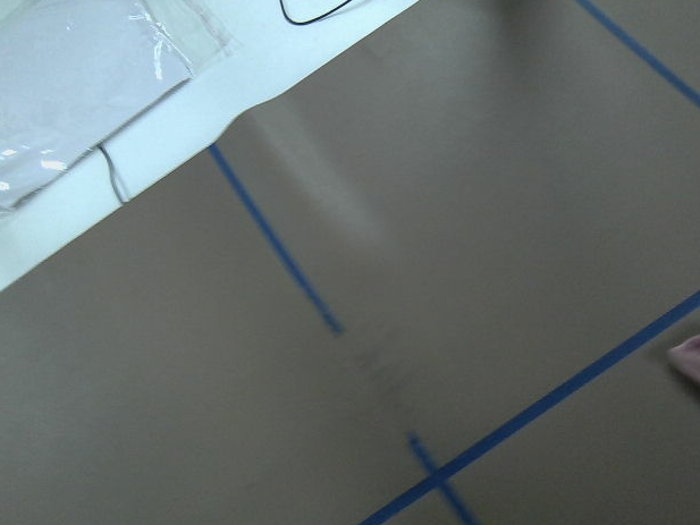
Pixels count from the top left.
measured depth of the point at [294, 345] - 49 centimetres
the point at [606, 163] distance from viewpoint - 47 centimetres
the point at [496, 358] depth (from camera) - 45 centimetres
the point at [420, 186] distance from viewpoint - 51 centimetres
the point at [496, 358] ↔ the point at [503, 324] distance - 3 centimetres
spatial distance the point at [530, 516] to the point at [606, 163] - 31 centimetres
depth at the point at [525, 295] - 46 centimetres
